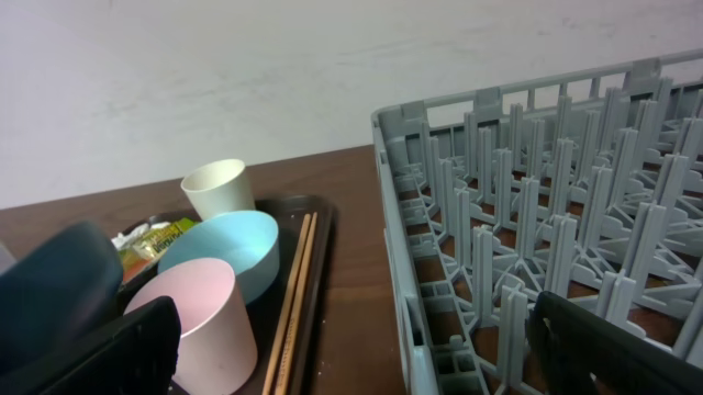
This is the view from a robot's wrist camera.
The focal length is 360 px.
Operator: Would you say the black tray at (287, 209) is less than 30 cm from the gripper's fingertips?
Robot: no
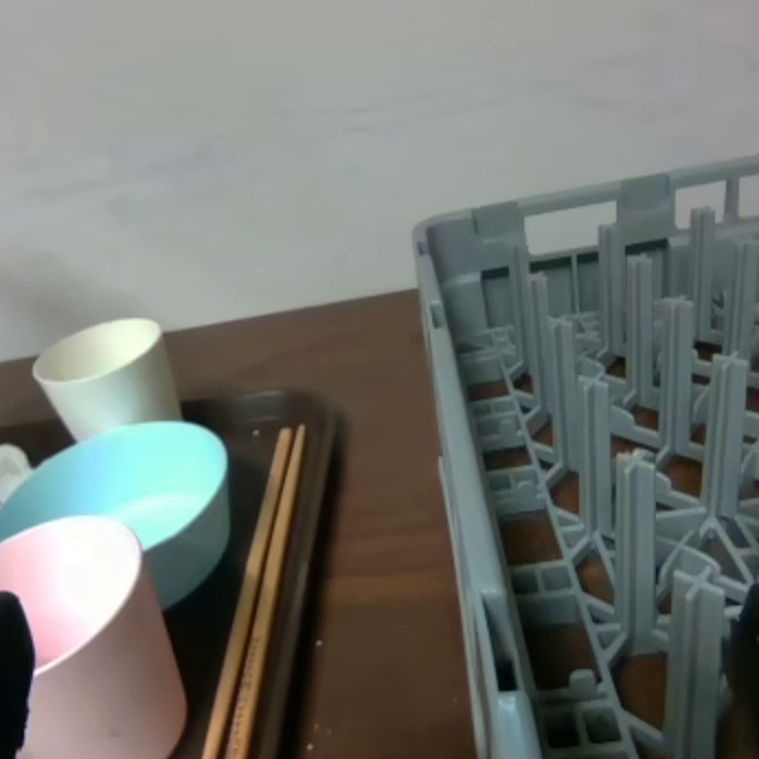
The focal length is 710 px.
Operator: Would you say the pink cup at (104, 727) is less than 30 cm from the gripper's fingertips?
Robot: yes
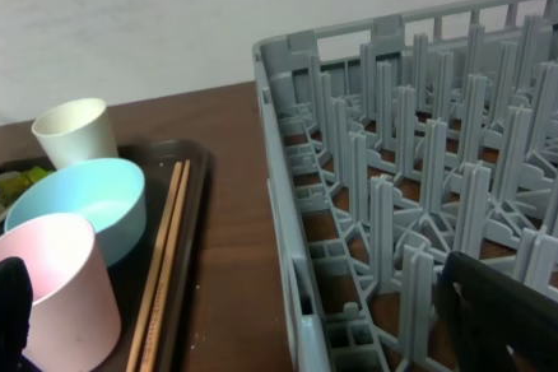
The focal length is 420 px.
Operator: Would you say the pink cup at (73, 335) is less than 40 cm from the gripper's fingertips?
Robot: yes
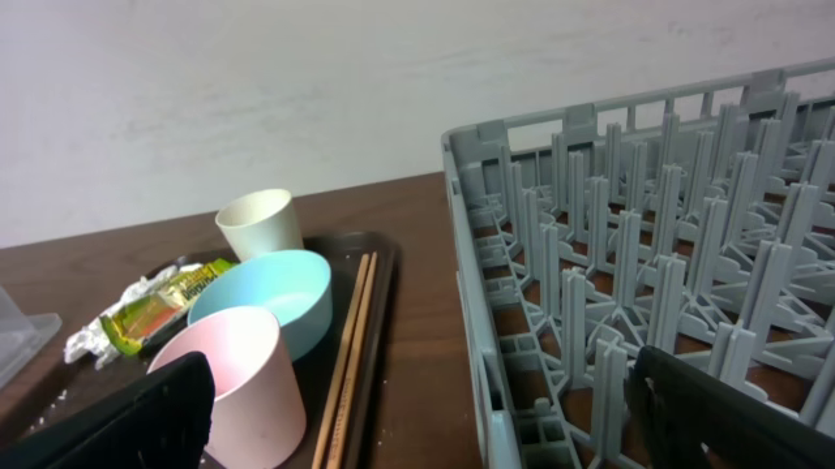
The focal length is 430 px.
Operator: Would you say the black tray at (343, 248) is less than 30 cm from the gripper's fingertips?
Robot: no
